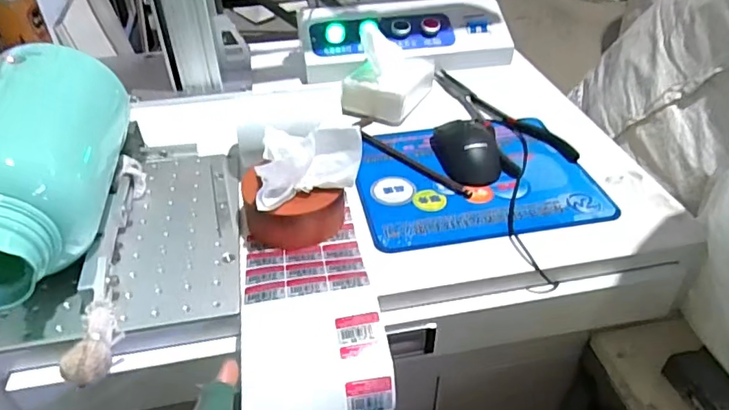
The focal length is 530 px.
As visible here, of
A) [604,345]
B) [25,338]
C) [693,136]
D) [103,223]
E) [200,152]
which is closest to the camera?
[25,338]

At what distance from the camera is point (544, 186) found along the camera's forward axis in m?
0.575

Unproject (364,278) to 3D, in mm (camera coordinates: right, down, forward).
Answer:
(0, 64, 457)

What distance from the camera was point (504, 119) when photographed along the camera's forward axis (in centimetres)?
67.7

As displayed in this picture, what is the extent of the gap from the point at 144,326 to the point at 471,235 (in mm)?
306

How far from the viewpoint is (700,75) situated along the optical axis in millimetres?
784

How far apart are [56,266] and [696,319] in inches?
23.69

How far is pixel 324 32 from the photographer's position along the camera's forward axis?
77.2 cm

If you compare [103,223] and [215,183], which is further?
[215,183]

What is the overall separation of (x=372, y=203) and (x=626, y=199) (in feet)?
0.901

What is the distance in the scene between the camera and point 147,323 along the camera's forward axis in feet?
1.425

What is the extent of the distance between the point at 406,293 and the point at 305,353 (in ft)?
0.332

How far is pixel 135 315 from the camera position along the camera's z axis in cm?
44.0

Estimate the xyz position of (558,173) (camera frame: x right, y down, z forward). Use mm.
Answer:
(218, -36, 593)

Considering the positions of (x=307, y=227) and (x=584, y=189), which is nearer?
(x=307, y=227)

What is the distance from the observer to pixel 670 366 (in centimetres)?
52.4

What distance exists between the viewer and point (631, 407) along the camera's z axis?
1.676ft

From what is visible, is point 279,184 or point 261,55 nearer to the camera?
point 279,184

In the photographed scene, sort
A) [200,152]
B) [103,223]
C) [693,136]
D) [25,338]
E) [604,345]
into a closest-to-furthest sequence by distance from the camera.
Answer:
1. [25,338]
2. [103,223]
3. [604,345]
4. [200,152]
5. [693,136]

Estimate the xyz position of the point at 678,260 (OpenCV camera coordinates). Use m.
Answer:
(0.310, 0.055, 0.520)

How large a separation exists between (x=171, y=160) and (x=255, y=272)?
21.9 cm

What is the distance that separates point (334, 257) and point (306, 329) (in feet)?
0.310

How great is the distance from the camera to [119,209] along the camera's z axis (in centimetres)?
51.1
